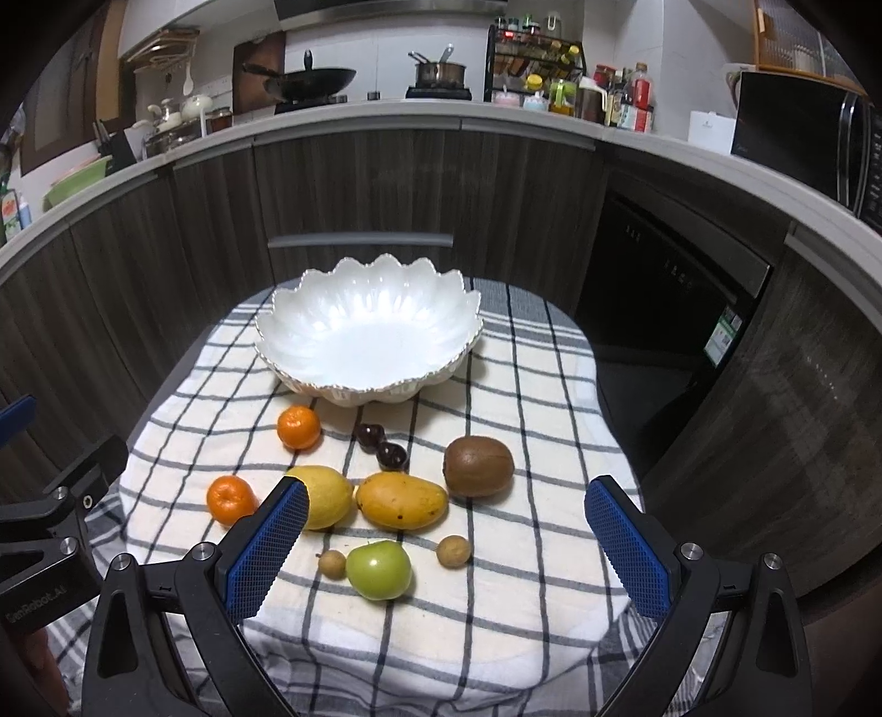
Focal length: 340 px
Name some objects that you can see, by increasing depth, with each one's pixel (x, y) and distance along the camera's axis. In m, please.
- green apple: [381, 570]; 0.206 m
- small brown longan: [332, 563]; 0.227 m
- small brown longan: [453, 551]; 0.241 m
- yellow lemon: [329, 494]; 0.247 m
- yellow mango: [391, 500]; 0.258 m
- brown kiwi: [474, 466]; 0.277 m
- white scalloped bowl: [385, 330]; 0.475 m

